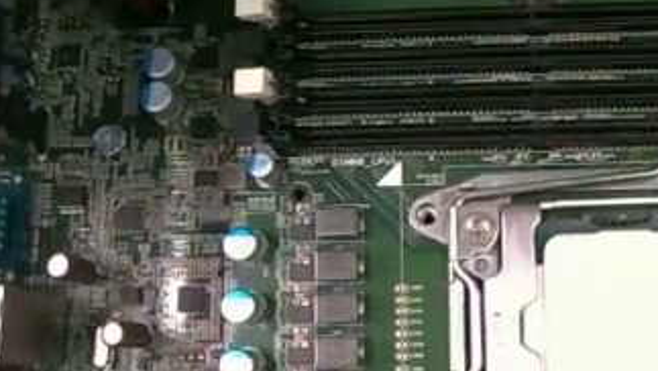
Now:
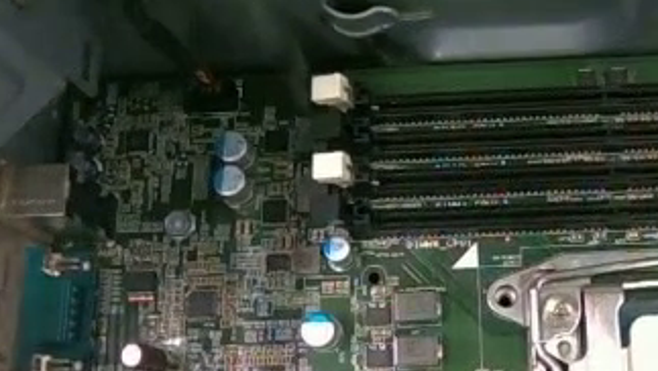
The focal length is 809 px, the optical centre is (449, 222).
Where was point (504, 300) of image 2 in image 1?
[426, 218]
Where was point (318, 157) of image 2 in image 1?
[240, 74]
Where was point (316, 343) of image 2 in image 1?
[238, 256]
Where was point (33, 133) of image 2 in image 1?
out of view
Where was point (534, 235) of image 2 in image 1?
[458, 154]
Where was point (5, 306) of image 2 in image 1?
out of view
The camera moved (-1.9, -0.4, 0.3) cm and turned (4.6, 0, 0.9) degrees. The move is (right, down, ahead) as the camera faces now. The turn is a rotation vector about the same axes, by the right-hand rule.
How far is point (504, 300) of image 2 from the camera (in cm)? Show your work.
In image 1: (426, 218)
Lens distortion: small
With the camera's turn undone = (426, 218) rotated by (-4.6, 0, -0.9) degrees = (426, 283)
Parallax in x = 426 − 504 = -78 px
Pixels from centre = 426 − 449 = -23 px
Depth = (focal length × move right − pixels from centre × move ahead) / parallax = (809 × (-1.9) − (-23) × 0.3) / (-78) = (-1537.1 − (-6.9)) / (-78) = -1530.2 / (-78) = 19.6 cm
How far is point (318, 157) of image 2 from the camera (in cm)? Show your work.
In image 1: (240, 74)
Lens distortion: small
With the camera's turn undone = (240, 74) rotated by (-4.6, 0, -0.9) degrees = (241, 144)
Parallax in x = 241 − 318 = -77 px
Pixels from centre = 241 − 449 = -208 px
Depth = (focal length × move right − pixels from centre × move ahead) / parallax = (809 × (-1.9) − (-208) × 0.3) / (-77) = (-1537.1 − (-62.4)) / (-77) = -1474.7 / (-77) = 19.2 cm
